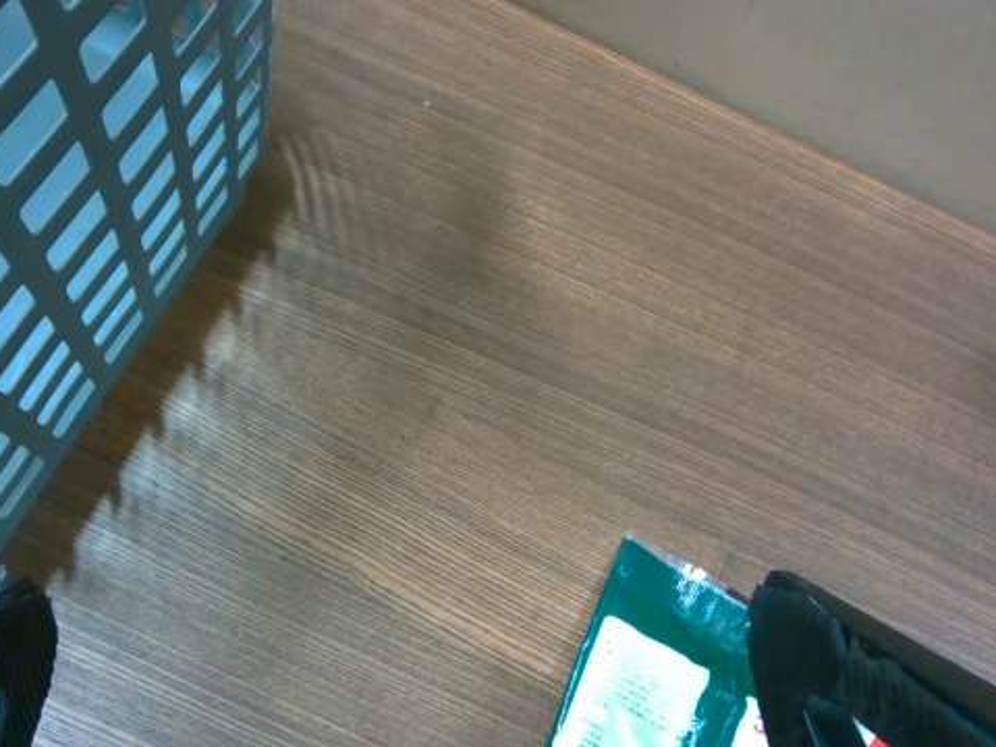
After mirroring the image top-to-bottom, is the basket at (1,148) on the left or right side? left
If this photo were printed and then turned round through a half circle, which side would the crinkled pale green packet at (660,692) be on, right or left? left
